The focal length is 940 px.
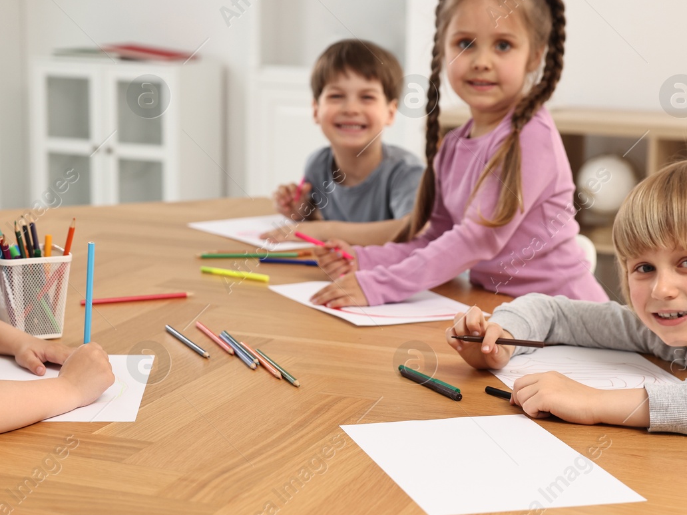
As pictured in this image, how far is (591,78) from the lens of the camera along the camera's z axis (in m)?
3.45

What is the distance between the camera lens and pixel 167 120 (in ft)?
13.5

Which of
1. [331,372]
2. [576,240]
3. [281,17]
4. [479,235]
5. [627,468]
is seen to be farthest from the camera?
[281,17]

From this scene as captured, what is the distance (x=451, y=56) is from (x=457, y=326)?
0.64 meters

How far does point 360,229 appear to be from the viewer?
1946 millimetres

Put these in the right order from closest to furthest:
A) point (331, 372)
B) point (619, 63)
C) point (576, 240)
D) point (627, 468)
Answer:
point (627, 468), point (331, 372), point (576, 240), point (619, 63)

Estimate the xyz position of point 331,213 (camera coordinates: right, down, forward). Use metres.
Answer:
(-0.03, -0.10, 2.24)

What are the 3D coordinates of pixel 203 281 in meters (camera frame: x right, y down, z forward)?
(-0.23, 0.04, 1.55)

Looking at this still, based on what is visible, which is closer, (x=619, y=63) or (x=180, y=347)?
(x=180, y=347)

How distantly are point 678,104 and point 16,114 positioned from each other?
10.4 feet

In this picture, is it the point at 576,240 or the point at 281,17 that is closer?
the point at 576,240

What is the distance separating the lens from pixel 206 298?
4.76 ft

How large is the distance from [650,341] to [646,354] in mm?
25

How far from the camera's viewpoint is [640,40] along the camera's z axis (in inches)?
132

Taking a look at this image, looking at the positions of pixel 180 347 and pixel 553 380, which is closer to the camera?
pixel 553 380

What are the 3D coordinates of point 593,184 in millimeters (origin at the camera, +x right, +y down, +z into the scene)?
(833, -245, 3210)

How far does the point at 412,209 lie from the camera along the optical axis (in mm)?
1980

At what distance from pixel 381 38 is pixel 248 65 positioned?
0.63 m

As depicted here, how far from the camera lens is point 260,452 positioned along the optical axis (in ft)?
2.99

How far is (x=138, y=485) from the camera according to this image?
84cm

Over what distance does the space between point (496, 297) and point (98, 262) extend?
0.69 metres

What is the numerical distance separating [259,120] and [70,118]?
3.02 feet

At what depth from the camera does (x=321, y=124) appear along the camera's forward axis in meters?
2.15
